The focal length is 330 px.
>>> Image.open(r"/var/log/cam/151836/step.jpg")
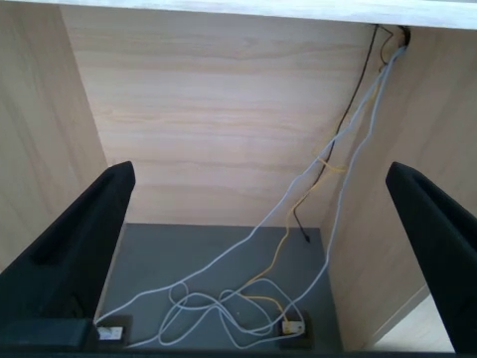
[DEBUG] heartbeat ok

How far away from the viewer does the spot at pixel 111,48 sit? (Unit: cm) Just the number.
77

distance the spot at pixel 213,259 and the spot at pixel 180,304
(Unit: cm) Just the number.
18

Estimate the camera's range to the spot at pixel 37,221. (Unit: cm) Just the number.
66

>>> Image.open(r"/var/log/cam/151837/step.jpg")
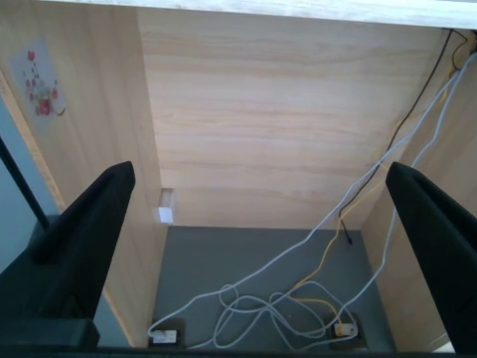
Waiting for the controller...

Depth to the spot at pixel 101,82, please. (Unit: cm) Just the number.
53

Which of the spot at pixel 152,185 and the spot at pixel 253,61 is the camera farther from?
spot at pixel 152,185

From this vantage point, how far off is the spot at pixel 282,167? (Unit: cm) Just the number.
102

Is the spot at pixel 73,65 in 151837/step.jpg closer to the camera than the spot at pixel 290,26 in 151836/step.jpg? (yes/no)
Yes

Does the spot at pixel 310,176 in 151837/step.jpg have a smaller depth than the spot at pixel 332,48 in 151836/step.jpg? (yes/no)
No

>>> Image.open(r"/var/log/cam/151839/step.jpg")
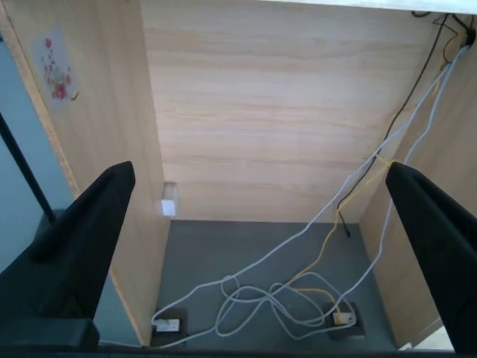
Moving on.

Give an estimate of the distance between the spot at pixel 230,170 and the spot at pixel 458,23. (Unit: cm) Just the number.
68

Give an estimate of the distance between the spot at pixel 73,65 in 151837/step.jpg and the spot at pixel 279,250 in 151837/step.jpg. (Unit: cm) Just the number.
90

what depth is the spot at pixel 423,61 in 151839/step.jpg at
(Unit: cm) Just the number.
84

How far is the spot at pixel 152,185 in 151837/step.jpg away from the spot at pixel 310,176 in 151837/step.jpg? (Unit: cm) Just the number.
47

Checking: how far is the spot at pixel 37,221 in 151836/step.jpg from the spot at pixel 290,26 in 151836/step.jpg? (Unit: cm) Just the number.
66

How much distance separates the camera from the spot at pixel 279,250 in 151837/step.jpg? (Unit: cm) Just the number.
116

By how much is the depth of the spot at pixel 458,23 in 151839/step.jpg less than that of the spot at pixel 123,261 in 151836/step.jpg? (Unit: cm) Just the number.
34

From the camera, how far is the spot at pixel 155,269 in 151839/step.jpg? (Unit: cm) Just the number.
97

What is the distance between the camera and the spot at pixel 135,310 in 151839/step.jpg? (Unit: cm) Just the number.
78

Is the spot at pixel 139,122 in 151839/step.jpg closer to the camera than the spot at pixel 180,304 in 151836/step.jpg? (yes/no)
Yes

